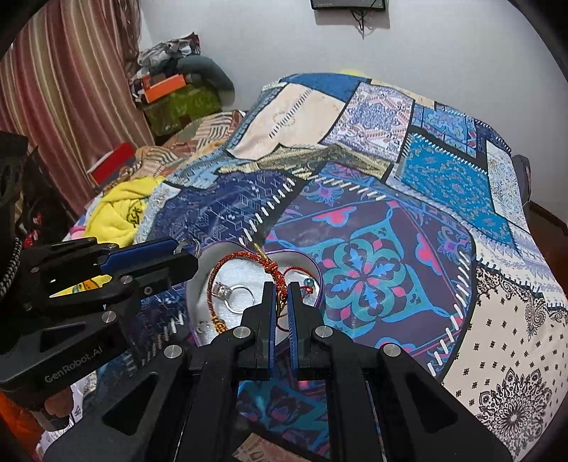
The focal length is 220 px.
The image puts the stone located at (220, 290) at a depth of 0.149 m.
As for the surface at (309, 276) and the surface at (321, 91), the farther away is the surface at (321, 91).
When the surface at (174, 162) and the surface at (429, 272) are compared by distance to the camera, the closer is the surface at (429, 272).
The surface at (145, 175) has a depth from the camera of 0.654 m.
